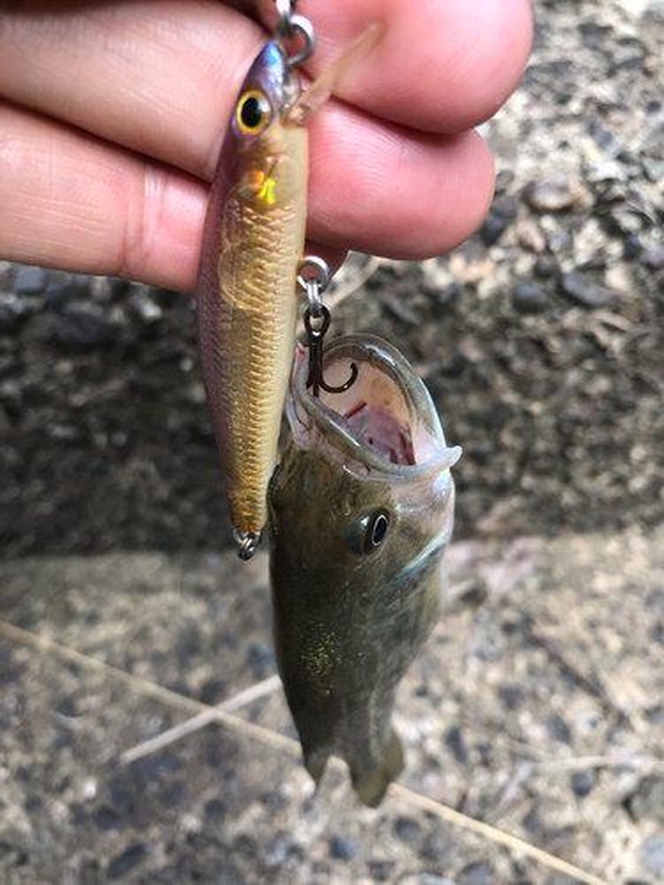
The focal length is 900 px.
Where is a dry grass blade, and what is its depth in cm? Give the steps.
Pixel: (200, 721)
Edge pixels: (121, 761), (280, 680)
Span in the image = √((280 - 121)² + (761 - 680)²) = 178 px
Actual span ≈ 4.1 cm
Depth = focal length · actual span / span in the image = 900 · 4.1 / 178 = 20.7 cm
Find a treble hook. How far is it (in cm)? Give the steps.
Pixel: (317, 354)
Edge pixels: (307, 308), (330, 392)
Span in the image = √((330 - 307)² + (392 - 308)²) = 87 px
Actual span ≈ 1.1 cm
Depth = focal length · actual span / span in the image = 900 · 1.1 / 87 = 11.4 cm
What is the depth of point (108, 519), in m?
0.224
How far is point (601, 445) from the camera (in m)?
0.216
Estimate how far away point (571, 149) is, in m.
0.178
